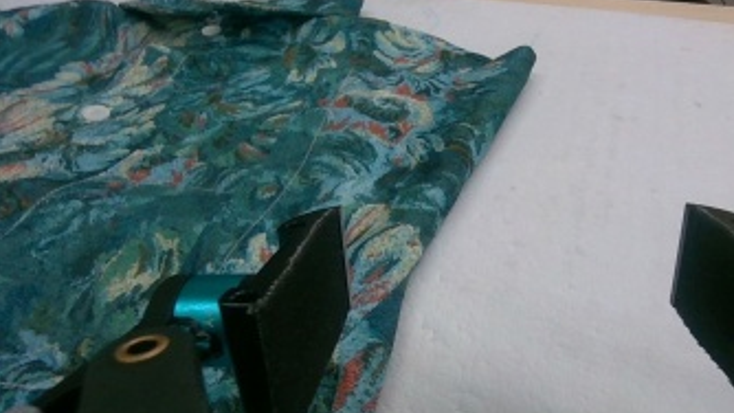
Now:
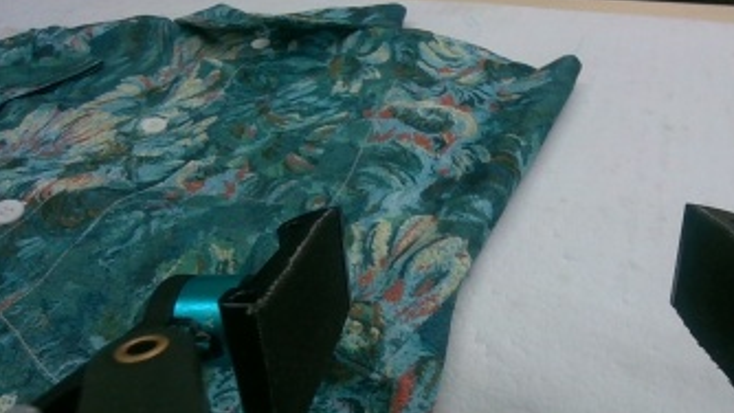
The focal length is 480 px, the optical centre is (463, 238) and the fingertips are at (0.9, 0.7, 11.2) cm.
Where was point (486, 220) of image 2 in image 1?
[439, 209]
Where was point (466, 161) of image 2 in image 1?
[421, 150]
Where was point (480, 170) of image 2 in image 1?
[433, 159]
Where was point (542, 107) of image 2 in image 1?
[496, 97]
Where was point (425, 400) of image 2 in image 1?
[371, 387]
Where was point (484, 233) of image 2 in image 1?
[436, 222]
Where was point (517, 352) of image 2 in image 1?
[463, 337]
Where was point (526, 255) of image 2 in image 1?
[477, 243]
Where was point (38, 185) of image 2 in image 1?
out of view
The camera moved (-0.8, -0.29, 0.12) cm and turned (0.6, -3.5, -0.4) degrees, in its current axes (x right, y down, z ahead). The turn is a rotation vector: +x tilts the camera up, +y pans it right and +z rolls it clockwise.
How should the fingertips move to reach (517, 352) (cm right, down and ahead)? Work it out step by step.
In image 1: (463, 337)
Lens distortion: small
Without the rotation = (463, 337) rotated by (-0.6, 3.5, 0.4) degrees = (492, 343)
Shift in x = 492 − 517 = -25 px
Pixels from centre = 492 − 463 = 29 px
Depth = (focal length × move right − pixels from centre × move ahead) ÷ shift = (480 × (-0.8) − 29 × 0.12) ÷ (-25) = (-384 − 3.48) ÷ (-25) = -387.48 ÷ (-25) = 15.5 cm
Right of the camera = (x − centre x) × depth ÷ focal length = (517 − 463) × 15.5 ÷ 480 = 1.7 cm
Down from the camera = (y − centre y) × depth ÷ focal length = (352 − 238) × 15.5 ÷ 480 = 3.7 cm
From the fingertips = (right, down, depth) − fingertips = (1.7, 3.7, 15.5) − (0.9, 0.7, 11.2) = (0.8, 3.0, 4.3) cm
Would closing now pinch that exact spot? no
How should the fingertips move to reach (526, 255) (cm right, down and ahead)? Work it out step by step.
In image 1: (477, 243)
Lens distortion: small
Without the rotation = (477, 243) rotated by (-0.6, 3.5, 0.4) degrees = (506, 248)
Shift in x = 506 − 526 = -20 px
Pixels from centre = 506 − 463 = 43 px
Depth = (focal length × move right − pixels from centre × move ahead) ÷ shift = (480 × (-0.8) − 43 × 0.12) ÷ (-20) = (-384 − 5.16) ÷ (-20) = -389.16 ÷ (-20) = 19.5 cm
Right of the camera = (x − centre x) × depth ÷ focal length = (526 − 463) × 19.5 ÷ 480 = 2.6 cm
Down from the camera = (y − centre y) × depth ÷ focal length = (255 − 238) × 19.5 ÷ 480 = 0.7 cm
From the fingertips = (right, down, depth) − fingertips = (2.6, 0.7, 19.5) − (0.9, 0.7, 11.2) = (1.7, 0.0, 8.3) cm
Would closing now pinch that exact spot? no
